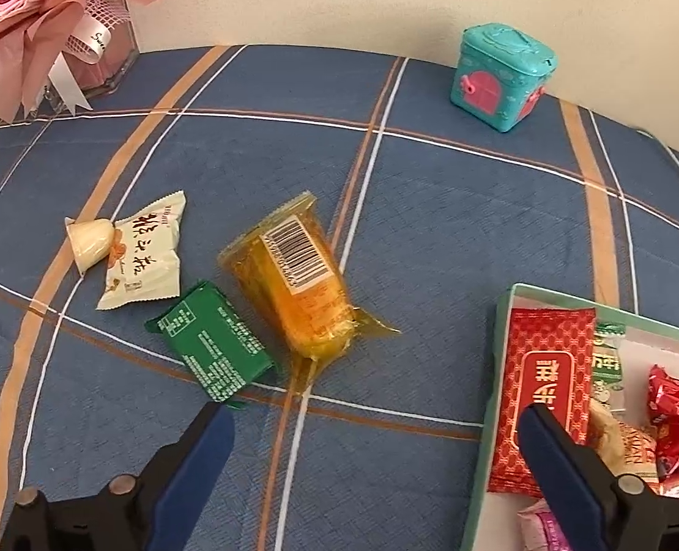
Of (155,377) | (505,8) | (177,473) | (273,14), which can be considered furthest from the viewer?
(273,14)

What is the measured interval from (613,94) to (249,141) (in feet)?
1.390

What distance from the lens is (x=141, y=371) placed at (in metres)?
0.213

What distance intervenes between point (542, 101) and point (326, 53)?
256 mm

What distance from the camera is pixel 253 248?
0.212 meters

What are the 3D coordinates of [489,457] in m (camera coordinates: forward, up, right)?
(0.165, -0.093, 0.075)

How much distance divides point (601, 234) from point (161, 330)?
34.1 centimetres

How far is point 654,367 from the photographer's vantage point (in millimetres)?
170

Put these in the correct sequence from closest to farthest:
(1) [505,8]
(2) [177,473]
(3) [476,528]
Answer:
(2) [177,473] → (3) [476,528] → (1) [505,8]

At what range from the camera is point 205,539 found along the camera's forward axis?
0.165 m

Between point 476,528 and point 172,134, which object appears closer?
point 476,528

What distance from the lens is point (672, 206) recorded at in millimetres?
287

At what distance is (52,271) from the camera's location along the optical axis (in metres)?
0.249

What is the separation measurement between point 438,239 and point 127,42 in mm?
490

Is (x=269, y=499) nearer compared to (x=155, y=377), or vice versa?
(x=269, y=499)

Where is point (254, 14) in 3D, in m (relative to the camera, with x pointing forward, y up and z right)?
(0.370, 0.319, -0.110)

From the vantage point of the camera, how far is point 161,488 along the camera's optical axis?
0.066 meters

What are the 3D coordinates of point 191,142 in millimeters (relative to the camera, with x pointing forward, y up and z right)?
(309, 122, -136)

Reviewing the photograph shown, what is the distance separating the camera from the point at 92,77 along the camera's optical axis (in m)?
0.348

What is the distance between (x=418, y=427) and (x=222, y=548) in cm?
13.6

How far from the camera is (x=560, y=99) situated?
14.38 inches

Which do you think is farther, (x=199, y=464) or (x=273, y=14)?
(x=273, y=14)

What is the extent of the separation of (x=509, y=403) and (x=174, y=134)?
1.154ft
